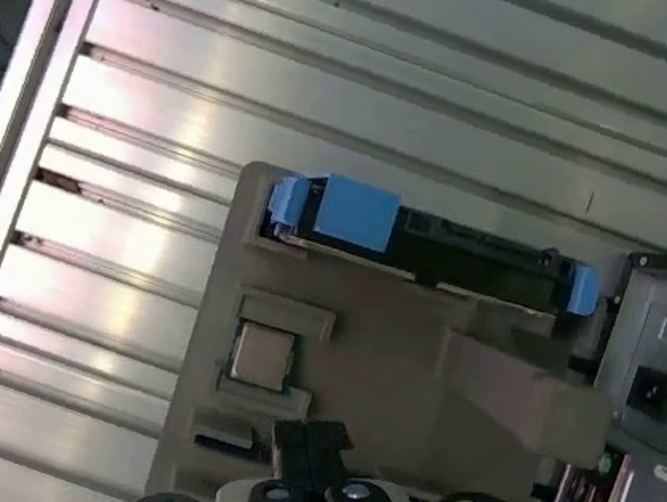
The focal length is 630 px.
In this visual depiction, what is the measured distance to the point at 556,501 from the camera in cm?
38.9

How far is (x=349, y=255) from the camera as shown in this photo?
0.228 metres

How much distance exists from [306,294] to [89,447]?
0.510 feet

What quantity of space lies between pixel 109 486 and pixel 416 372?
0.630 feet

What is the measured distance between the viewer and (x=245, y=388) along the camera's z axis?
0.358m

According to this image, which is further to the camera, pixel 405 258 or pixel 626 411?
pixel 626 411

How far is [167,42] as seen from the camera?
364mm

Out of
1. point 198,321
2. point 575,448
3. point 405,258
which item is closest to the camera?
point 405,258

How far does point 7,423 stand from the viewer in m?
0.357

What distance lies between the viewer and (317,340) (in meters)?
0.371

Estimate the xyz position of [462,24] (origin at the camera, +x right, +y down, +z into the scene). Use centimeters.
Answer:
(7.9, -13.9, 38.8)

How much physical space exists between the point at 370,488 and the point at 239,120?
11.21 inches

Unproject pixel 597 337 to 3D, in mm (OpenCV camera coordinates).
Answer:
(159, 51, 404)

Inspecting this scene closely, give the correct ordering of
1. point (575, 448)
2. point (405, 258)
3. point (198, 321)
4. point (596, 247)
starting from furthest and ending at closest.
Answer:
point (596, 247)
point (198, 321)
point (575, 448)
point (405, 258)

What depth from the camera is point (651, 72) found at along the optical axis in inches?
15.96

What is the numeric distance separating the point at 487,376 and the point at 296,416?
4.39 inches

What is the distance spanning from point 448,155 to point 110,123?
205mm

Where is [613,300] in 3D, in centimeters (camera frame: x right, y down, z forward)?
(16.8, 2.9, 40.3)

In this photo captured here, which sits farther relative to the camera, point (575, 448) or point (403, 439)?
point (403, 439)

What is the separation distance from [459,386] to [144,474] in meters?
0.187

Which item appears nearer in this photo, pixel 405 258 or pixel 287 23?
pixel 405 258

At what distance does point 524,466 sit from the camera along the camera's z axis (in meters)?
0.394

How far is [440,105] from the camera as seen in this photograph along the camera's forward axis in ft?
1.279
